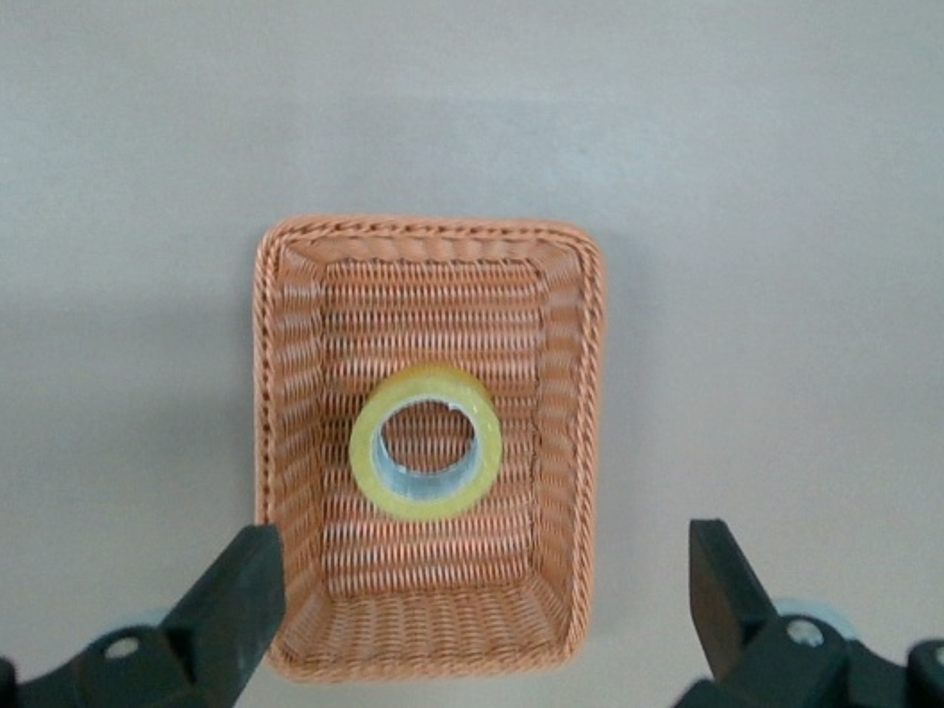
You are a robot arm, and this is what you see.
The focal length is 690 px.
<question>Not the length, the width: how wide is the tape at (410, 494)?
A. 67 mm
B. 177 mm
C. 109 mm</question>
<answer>C</answer>
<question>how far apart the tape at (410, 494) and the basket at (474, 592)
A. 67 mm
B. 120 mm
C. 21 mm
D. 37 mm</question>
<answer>B</answer>
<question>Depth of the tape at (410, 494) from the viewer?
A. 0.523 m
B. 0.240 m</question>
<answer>A</answer>
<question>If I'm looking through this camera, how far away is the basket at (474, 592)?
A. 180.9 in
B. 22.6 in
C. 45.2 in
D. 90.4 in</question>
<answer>B</answer>
